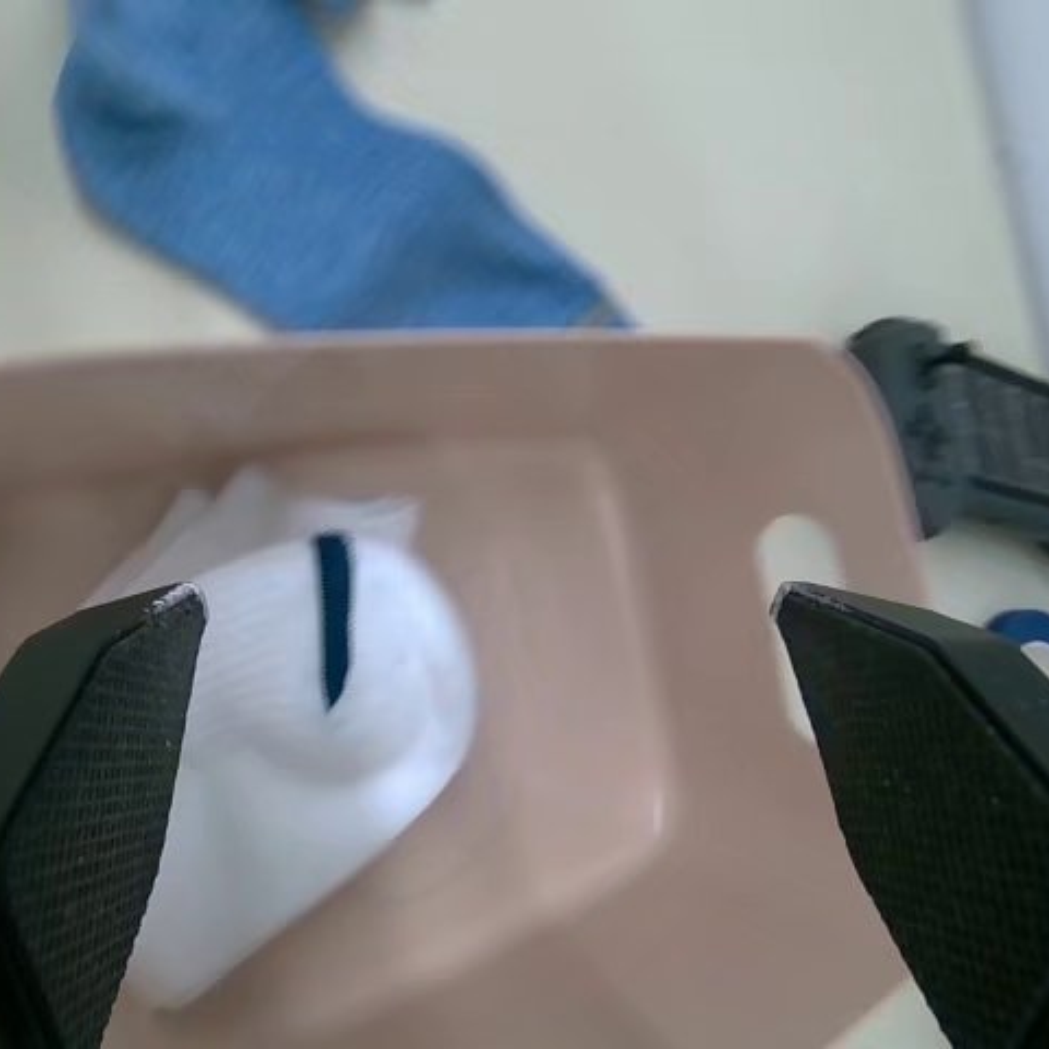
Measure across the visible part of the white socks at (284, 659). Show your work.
Physical span ≈ 11.3 cm
Edge pixels: (265, 473), (310, 908)
Span in pixels = sqrt((310 - 265)^2 + (908 - 473)^2) = 437 px
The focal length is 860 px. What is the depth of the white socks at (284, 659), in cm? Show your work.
Distance = focal length * physical span / span in pixels = 860 * 11.3 / 437 = 22.2 cm
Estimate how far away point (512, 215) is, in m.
0.30
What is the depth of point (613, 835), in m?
0.28
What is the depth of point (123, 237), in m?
0.23
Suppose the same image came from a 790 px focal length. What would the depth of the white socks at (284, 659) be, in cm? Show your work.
Distance = focal length * physical span / span in pixels = 790 * 11.3 / 437 = 20.4 cm
